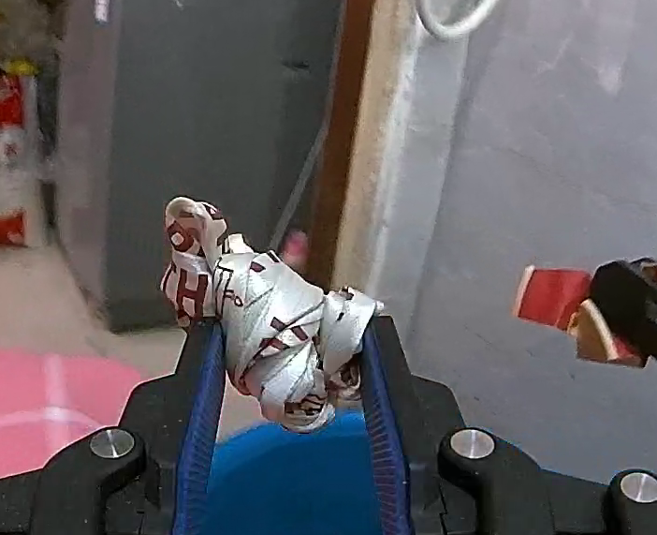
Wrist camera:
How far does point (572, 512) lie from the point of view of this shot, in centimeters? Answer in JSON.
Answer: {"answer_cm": 7.2}
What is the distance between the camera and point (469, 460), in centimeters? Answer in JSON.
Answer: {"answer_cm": 7.8}
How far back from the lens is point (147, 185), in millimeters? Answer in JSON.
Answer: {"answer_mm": 1064}
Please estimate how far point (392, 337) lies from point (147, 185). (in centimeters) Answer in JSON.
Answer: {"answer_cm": 103.3}
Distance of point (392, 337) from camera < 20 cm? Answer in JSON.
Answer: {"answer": true}
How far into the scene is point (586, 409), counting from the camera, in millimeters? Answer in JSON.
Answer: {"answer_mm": 723}
